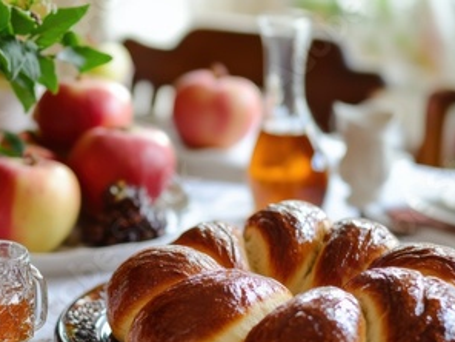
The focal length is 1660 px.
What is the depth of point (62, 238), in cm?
160.2
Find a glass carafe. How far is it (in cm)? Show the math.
Pixel: (286, 119)
Endpoints: (285, 14), (288, 199)
Size in the image = √((288 − 285)² + (199 − 14)²) = 185 px
Physical size ≈ 18.3 cm
Distance from the camera = focal length × physical size / size in the image = 1660 × 18.3 / 185 = 164.2 cm
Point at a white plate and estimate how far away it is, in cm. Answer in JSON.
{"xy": [65, 253], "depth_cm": 154.0}
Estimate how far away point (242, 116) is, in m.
1.90
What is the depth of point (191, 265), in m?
1.29
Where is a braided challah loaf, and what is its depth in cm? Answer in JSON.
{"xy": [303, 315], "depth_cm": 119.2}
